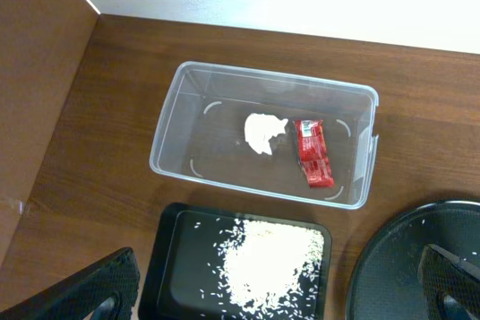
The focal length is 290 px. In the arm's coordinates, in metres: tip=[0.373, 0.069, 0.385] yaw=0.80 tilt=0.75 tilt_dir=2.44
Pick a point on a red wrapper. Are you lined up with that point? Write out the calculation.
Red wrapper: at (314, 163)
Spot straight below the gripper: (294, 249)
Error right in the picture ≈ 0.035 m
Error up in the picture ≈ 0.140 m
Picture right, in the arm's axes = (cos(yaw), sin(yaw)) = (cos(0.80), sin(0.80)) = (0.697, 0.717)
Picture up, in the arm's axes = (-sin(yaw), cos(yaw)) = (-0.717, 0.697)
Move = error right · picture right + error up · picture up = 0.035 · (0.697, 0.717) + 0.140 · (-0.717, 0.697) = (-0.076, 0.123) m
Goal = tip + move = (0.373, 0.069) + (-0.076, 0.123) = (0.297, 0.192) m
Length of the move = √((-0.076)² + 0.123²) = 0.145 m
Lined up (within 0.02 m)? 0.145 ≥ 0.02, so no
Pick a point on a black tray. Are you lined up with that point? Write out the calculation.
Black tray: at (171, 301)
Spot straight below the gripper: (294, 249)
Error right in the picture ≈ -0.196 m
Error up in the picture ≈ -0.084 m
Picture right, in the arm's axes = (cos(yaw), sin(yaw)) = (cos(0.80), sin(0.80)) = (0.697, 0.717)
Picture up, in the arm's axes = (-sin(yaw), cos(yaw)) = (-0.717, 0.697)
Move = error right · picture right + error up · picture up = -0.196 · (0.697, 0.717) + (-0.084) · (-0.717, 0.697) = (-0.076, -0.199) m
Goal = tip + move = (0.373, 0.069) + (-0.076, -0.199) = (0.297, -0.130) m
Length of the move = √((-0.076)² + (-0.199)²) = 0.213 m
Lined up (within 0.02 m)? 0.213 ≥ 0.02, so no
